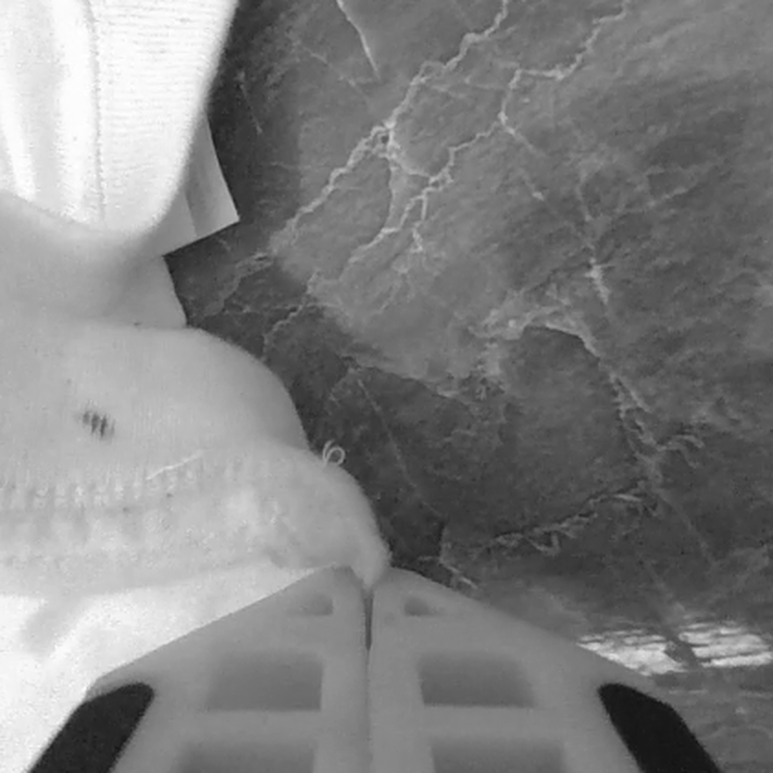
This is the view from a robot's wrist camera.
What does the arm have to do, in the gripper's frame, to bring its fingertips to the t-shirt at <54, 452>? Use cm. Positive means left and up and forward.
(+3.9, +2.2, +0.3)
